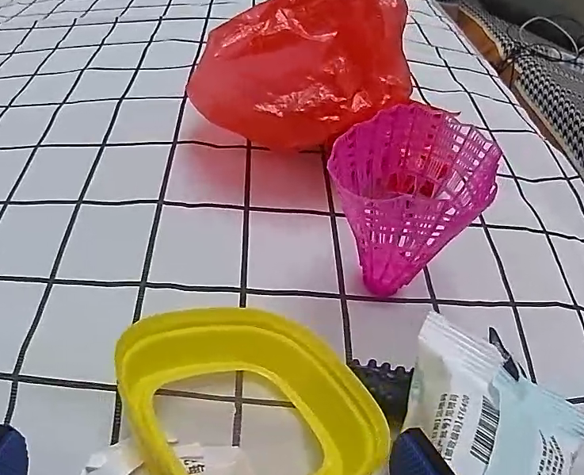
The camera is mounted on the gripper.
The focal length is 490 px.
Prompt: From where the camera stands, is the point at [379, 15] or the point at [459, 367] closer?
Response: the point at [459, 367]

Prompt: checking depth order, the point at [296, 55] or the point at [192, 182] nearer the camera?
Response: the point at [296, 55]

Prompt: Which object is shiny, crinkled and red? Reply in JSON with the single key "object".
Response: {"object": "plastic bag"}

Prompt: Camera distance of the point at [570, 293]? (Unit: inches)
Response: 8.1 inches

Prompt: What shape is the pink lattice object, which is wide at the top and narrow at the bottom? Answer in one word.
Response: cone

Prompt: Estimate the camera's range to the red plastic bag at [305, 46]. (Unit: inches)
Response: 7.2 inches

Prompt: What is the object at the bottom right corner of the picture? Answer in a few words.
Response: a small white and pale blue packet

